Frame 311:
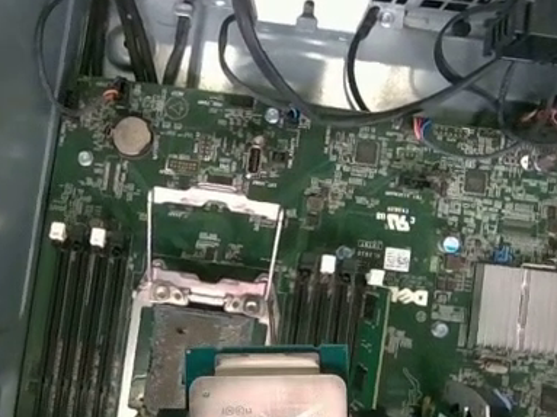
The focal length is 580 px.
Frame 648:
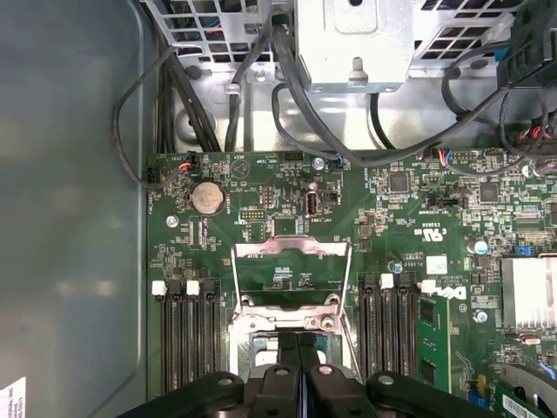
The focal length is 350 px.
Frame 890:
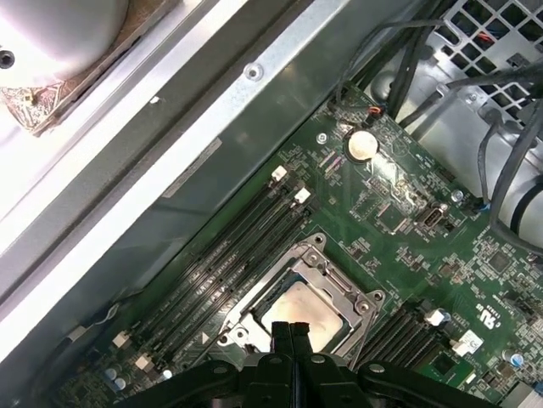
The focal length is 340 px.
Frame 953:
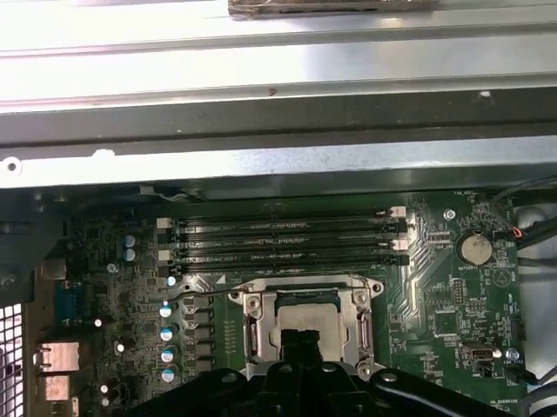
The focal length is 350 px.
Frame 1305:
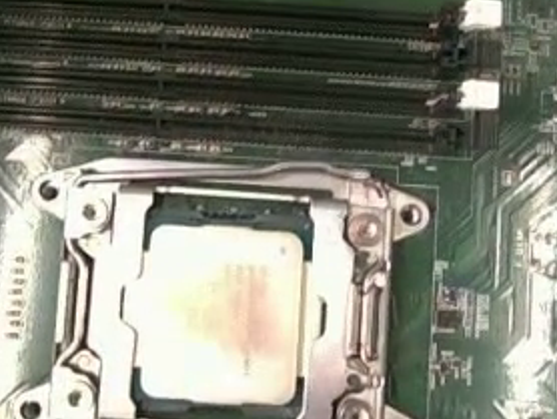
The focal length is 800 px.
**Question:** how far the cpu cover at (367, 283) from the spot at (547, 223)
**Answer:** 5.1 centimetres

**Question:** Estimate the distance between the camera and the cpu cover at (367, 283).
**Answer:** 20.1 centimetres

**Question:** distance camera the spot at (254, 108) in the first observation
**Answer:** 30.5 centimetres

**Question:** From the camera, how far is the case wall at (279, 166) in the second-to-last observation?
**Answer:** 8.4 centimetres

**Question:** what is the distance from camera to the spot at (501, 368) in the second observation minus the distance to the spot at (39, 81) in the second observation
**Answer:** 7.3 centimetres

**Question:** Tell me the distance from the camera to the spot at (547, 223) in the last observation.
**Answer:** 21.0 centimetres

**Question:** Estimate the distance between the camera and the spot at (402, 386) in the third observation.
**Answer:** 9.9 centimetres

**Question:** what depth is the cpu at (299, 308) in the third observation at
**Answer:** 22.0 centimetres

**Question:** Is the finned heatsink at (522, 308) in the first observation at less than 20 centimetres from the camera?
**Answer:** No

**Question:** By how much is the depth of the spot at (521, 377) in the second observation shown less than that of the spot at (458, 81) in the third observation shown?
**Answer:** 6.2 centimetres

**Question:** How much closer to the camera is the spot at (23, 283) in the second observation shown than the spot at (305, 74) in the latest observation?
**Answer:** 9.6 centimetres

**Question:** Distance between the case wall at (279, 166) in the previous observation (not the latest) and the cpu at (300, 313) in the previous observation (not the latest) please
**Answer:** 15.6 centimetres

